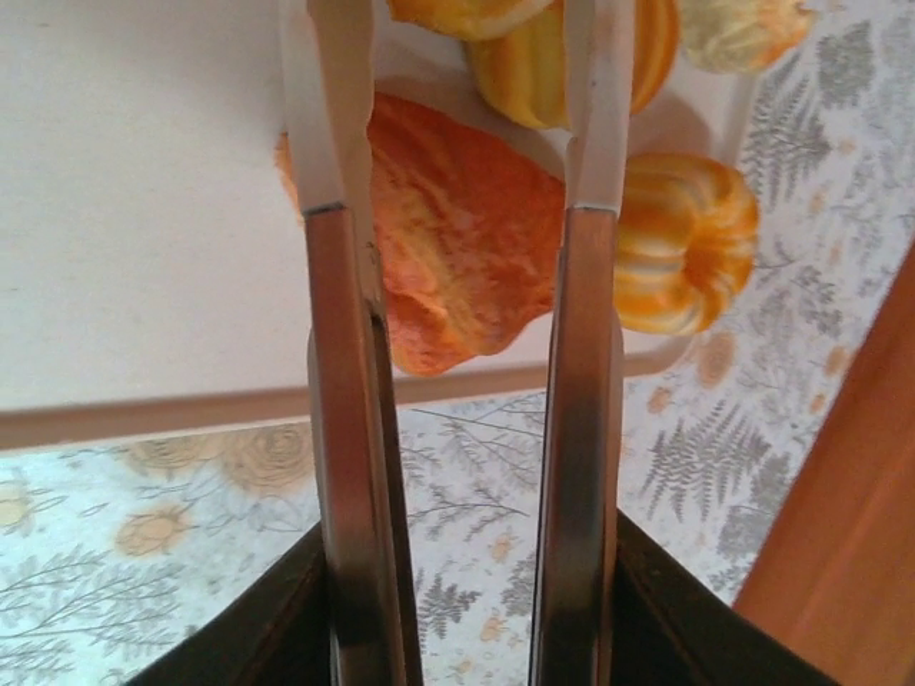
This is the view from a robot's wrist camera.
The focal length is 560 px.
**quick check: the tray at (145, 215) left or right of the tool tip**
left

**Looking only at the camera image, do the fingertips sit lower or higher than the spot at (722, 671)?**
higher

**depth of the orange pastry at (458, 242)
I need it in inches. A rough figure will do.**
7 inches

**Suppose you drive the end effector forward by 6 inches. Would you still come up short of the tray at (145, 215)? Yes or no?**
no

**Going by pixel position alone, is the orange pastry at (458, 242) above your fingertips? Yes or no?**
yes

